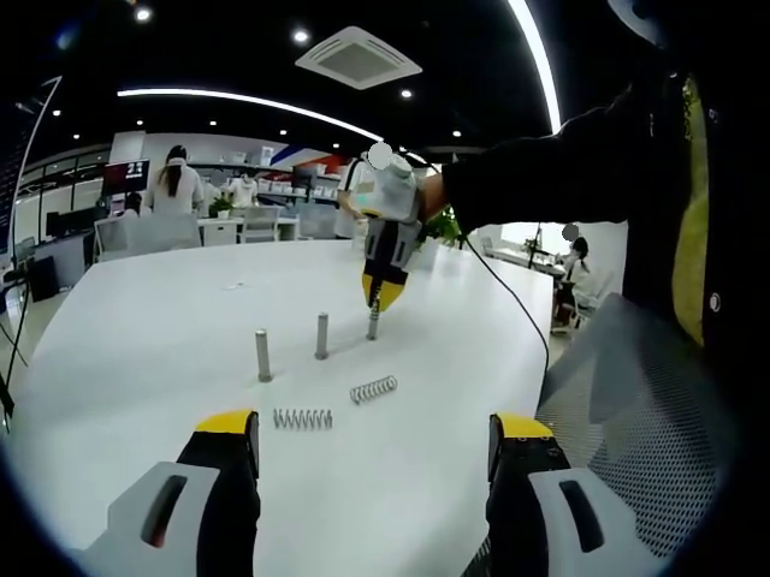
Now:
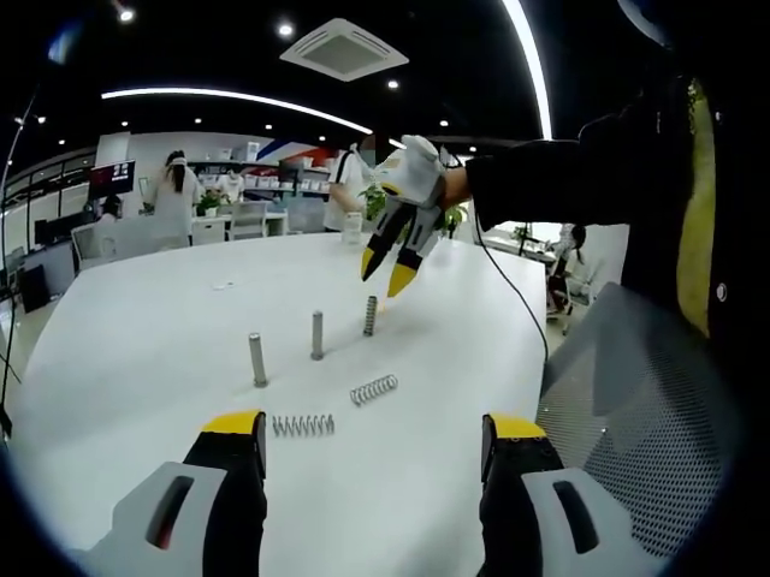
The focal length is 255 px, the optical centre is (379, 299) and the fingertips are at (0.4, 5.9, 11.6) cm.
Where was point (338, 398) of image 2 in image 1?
[338, 396]
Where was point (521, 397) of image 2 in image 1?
[521, 403]
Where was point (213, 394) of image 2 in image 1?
[219, 388]
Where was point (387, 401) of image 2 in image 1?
[386, 401]
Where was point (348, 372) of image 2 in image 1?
[349, 371]
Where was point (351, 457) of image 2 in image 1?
[348, 451]
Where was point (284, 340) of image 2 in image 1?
[290, 338]
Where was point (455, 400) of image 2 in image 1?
[454, 403]
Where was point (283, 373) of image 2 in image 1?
[287, 369]
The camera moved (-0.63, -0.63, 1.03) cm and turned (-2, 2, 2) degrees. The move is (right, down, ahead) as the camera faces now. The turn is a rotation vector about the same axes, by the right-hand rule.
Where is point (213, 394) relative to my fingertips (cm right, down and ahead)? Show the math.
Same point in image 1: (219, 388)
Lens distortion: too large to triangulate
Depth by eye ≈ 20.2 cm
Right of the camera ≈ -16.6 cm
Down from the camera ≈ 9.6 cm
From the fingertips = (right, down, depth) − fingertips = (-16.6, 9.6, 20.2) − (0.4, 5.9, 11.6) = (-17.0, 3.7, 8.6) cm
Between the fingers? no
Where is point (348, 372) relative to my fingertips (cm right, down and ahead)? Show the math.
Same point in image 1: (349, 371)
Lens distortion: small
Without the rotation = (349, 371) rotated by (2, -2, -2) degrees = (343, 363)
Parallax in y = 363 − 372 = -9 px, too small to triangulate
Depth by eye ≈ 28.0 cm
Right of the camera ≈ -3.6 cm
Down from the camera ≈ 8.3 cm
From the fingertips = (right, down, depth) − fingertips = (-3.6, 8.3, 28.0) − (0.4, 5.9, 11.6) = (-4.0, 2.4, 16.4) cm
Between the fingers? no
